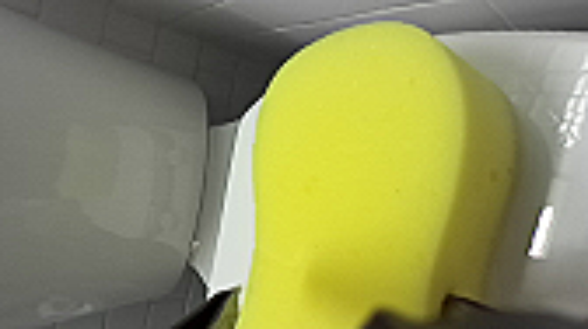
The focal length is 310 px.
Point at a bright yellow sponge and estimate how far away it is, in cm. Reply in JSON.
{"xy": [383, 166], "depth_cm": 11.7}
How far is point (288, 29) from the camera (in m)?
0.38
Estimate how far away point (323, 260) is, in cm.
13.3
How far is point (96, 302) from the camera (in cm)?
40.8
